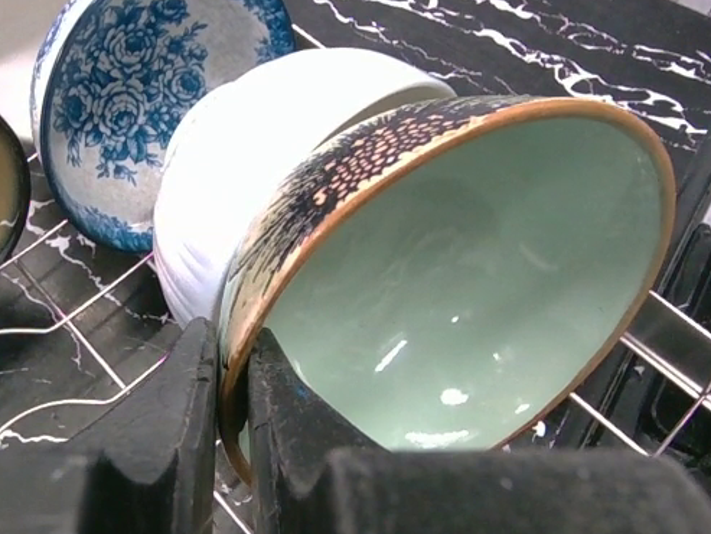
1. which one is more distant the surface at 504,358 or the surface at 322,218
the surface at 504,358
2. How big is the depth gap between the surface at 609,168 and the surface at 547,474? No need to be exact.
~0.13 meters
3. Report the depth value at the surface at 649,16. No need to be exact.
~0.47 meters
4. Estimate how far from the lens the surface at 121,373 is. No need to be exact.
~0.27 meters
5. So how far away from us is the surface at 352,256 in this picture? No need to be exact.
~0.18 meters
